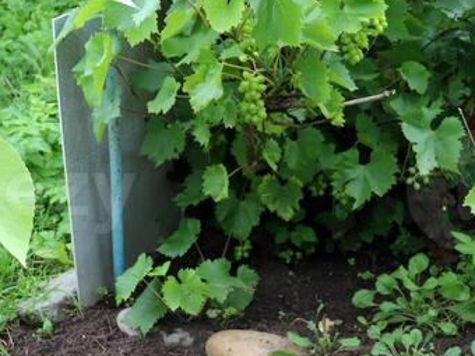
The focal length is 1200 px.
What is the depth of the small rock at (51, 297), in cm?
333.2
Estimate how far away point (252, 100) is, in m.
2.768
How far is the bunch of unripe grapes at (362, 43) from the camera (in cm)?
276.0
